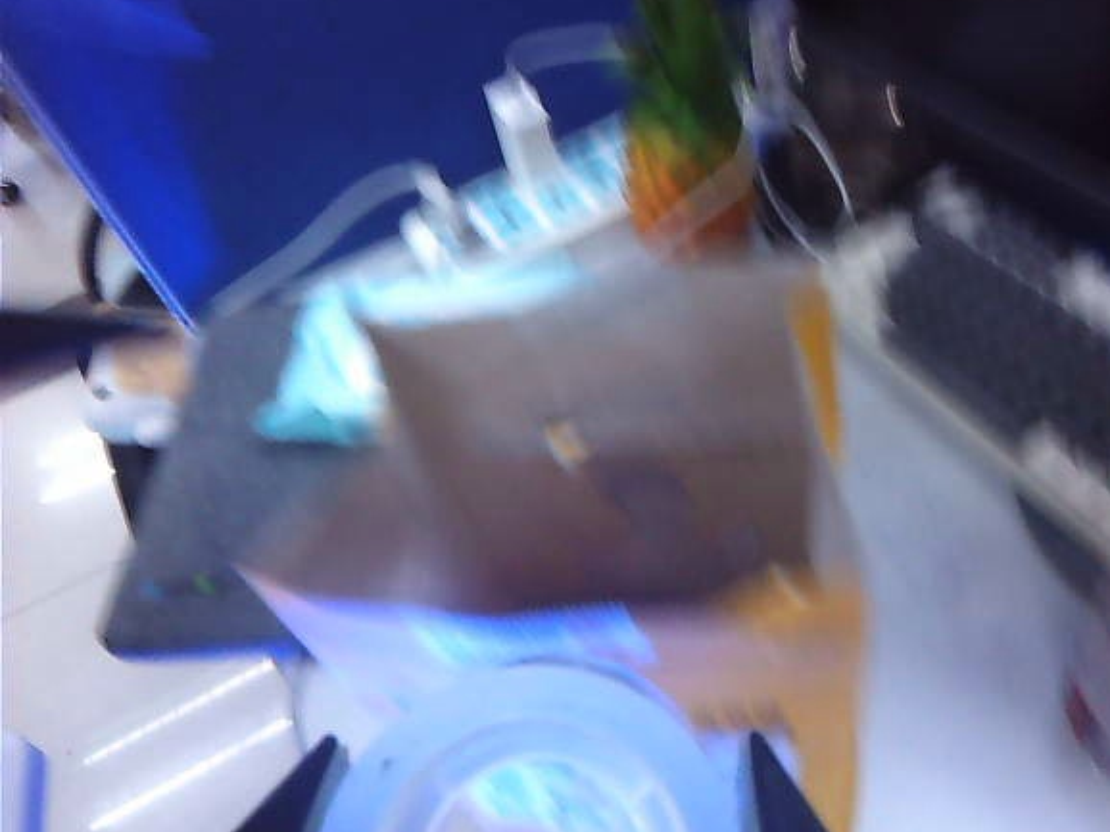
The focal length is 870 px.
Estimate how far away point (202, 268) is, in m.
0.664
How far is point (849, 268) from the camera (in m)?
0.615
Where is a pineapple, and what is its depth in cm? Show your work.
Pixel: (684, 123)
Opposite edges: (631, 107), (737, 105)
Size in pixels = √((737 − 631)² + (107 − 105)²) = 106 px
Actual size ≈ 7.4 cm
Distance from the camera = focal length × actual size / size in pixels = 870 × 7.4 / 106 = 60.7 cm
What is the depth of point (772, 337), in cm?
26.6
